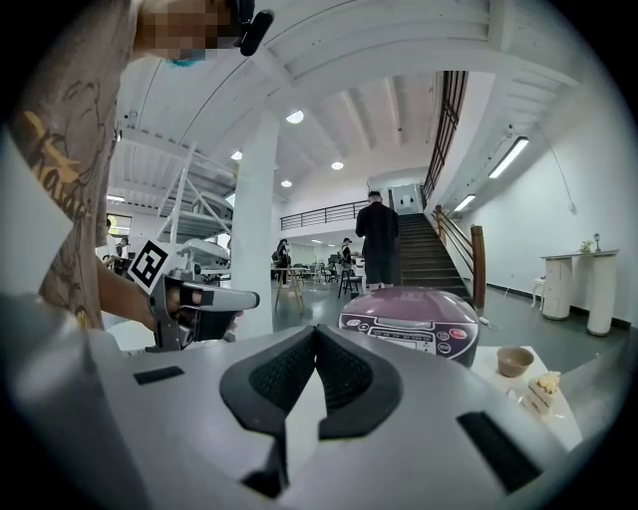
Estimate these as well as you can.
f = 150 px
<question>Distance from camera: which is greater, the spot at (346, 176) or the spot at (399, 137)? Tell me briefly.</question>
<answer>I think the spot at (346, 176).</answer>
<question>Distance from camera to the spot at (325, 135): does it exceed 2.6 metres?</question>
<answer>yes</answer>
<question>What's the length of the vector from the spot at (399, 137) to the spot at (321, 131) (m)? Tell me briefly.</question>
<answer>About 3.30 metres.</answer>
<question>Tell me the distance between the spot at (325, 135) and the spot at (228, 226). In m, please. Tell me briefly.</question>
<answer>It comes to 6.18 metres.</answer>
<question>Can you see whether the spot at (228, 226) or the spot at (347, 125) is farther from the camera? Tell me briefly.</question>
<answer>Probably the spot at (347, 125).</answer>
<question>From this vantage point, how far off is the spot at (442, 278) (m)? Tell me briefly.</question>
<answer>2.42 metres from the camera.</answer>
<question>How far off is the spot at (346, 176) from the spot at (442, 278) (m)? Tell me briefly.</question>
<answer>Around 6.25 metres, point to point.</answer>
